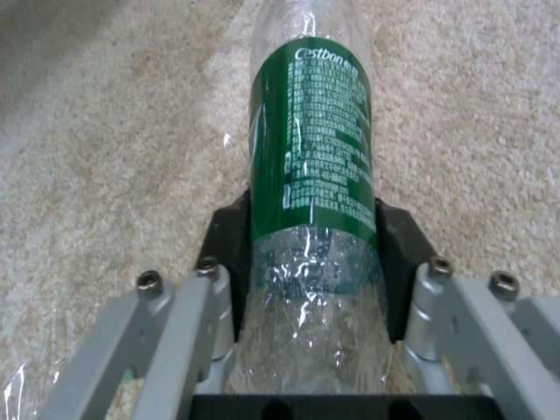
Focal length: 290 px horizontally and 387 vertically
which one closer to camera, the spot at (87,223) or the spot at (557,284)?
the spot at (557,284)
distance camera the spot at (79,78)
22.8 cm
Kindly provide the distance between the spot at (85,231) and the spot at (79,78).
11.6 cm
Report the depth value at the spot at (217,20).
22.2 cm
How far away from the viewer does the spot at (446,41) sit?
17.2 cm
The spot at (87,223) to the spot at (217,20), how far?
14.5 cm
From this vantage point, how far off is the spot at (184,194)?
16.6 cm
